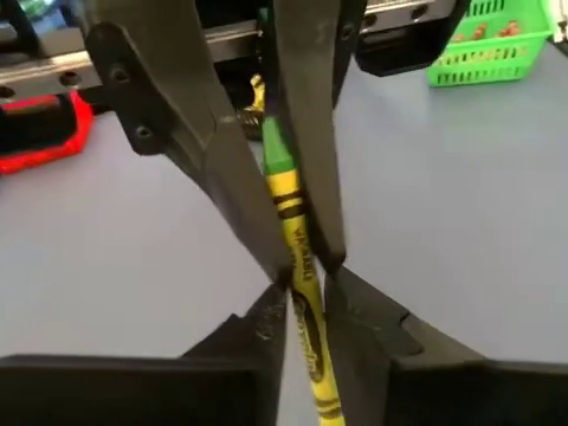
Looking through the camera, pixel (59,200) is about 46.5 centimeters away.
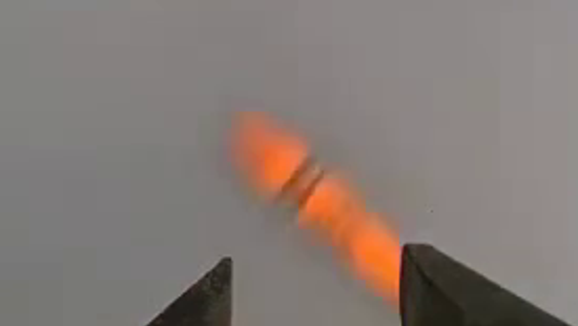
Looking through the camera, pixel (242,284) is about 17.1 centimeters away.
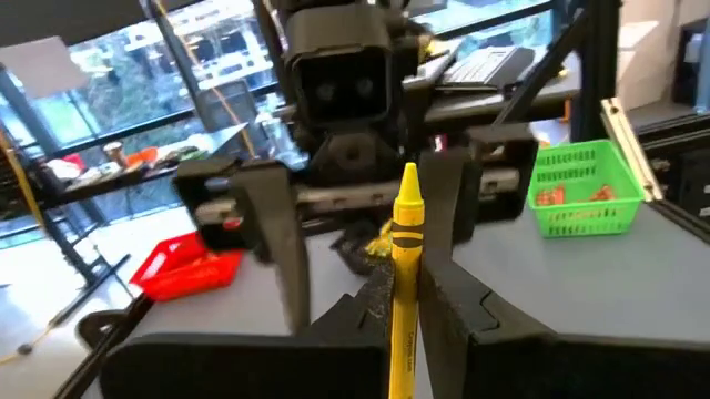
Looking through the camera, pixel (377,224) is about 20.7 centimeters away.
